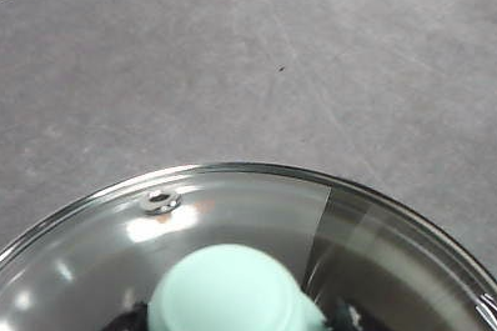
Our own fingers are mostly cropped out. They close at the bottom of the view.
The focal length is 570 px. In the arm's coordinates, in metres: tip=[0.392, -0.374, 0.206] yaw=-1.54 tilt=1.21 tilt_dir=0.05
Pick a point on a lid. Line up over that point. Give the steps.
Lid: at (94, 259)
Spot straight below the gripper: (248, 320)
Offset right in the picture ≈ -0.048 m
Offset up in the picture ≈ 0.040 m
Picture right, in the arm's axes = (cos(yaw), sin(yaw)) = (cos(-1.54), sin(-1.54)) = (0.031, -1.000)
Picture up, in the arm's axes = (-sin(yaw), cos(yaw)) = (1.000, 0.031)
Move = offset right × picture right + offset up × picture up = -0.048 × (0.031, -1.000) + 0.040 × (1.000, 0.031) = (0.039, 0.049) m
Target = tip + move = (0.392, -0.374) + (0.039, 0.049) = (0.431, -0.325) m
Length of the move = √(0.039² + 0.049²) = 0.063 m
Lined up to begin with (within 0.02 m)? 0.063 ≥ 0.02, so no
